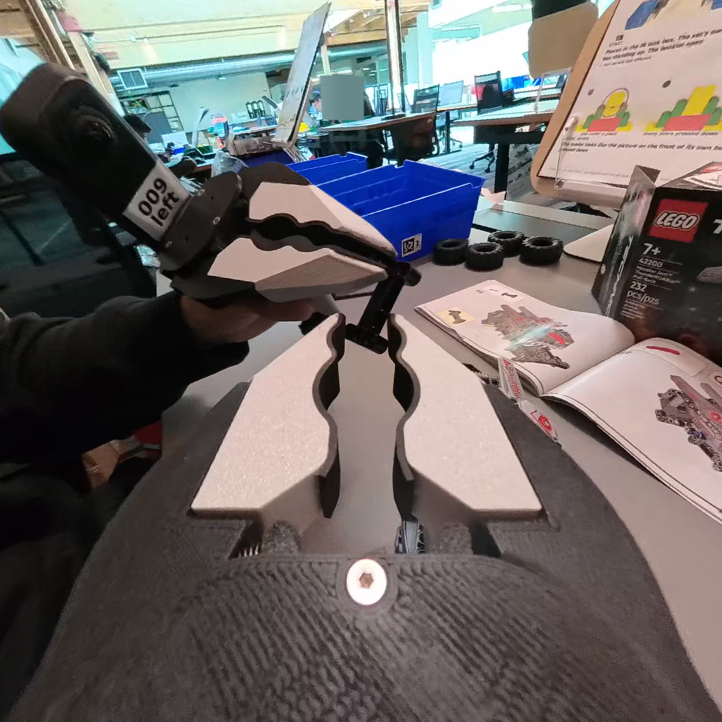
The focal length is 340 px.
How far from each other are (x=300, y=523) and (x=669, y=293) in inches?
14.04

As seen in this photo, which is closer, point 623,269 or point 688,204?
point 688,204

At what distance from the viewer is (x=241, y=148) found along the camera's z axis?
4.734ft

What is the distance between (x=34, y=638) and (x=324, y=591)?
26.1 centimetres

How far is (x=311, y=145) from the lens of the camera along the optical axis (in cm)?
420.1

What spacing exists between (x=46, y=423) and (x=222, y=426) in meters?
0.301

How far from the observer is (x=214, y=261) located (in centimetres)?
18.5

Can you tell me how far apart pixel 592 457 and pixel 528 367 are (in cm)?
9.0

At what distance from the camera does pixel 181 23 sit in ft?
15.501

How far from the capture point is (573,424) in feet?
0.870

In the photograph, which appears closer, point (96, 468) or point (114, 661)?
point (114, 661)

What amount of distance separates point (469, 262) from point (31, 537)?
55.0cm

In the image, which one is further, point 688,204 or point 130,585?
point 688,204

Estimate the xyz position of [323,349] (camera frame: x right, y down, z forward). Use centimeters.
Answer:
(-1.2, -0.4, 10.8)

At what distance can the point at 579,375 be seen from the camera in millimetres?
295

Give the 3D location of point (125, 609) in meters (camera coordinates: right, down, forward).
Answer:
(-0.035, 0.036, 0.052)

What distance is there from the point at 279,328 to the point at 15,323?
243 millimetres

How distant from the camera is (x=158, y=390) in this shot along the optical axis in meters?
0.297

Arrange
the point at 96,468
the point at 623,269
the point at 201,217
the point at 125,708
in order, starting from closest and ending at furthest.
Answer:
the point at 125,708 < the point at 201,217 < the point at 623,269 < the point at 96,468

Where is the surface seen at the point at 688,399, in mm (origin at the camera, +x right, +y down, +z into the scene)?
(250, 28, 254)

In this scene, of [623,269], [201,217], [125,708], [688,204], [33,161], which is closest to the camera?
[125,708]

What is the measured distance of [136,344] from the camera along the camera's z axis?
272 millimetres

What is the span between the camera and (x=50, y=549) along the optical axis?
251mm
